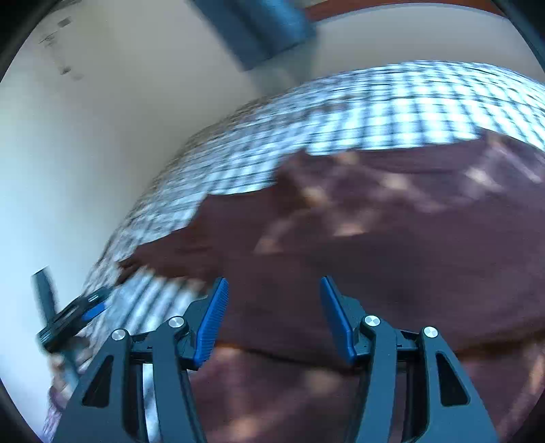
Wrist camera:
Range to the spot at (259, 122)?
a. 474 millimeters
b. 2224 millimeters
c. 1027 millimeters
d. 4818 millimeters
a.
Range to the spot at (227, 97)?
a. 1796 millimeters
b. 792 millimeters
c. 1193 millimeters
b.
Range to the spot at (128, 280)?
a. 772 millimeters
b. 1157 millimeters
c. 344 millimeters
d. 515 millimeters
c.
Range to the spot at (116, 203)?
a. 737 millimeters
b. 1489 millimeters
a.
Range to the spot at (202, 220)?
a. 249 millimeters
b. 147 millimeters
a.
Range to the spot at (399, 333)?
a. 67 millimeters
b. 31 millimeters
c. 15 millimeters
a.
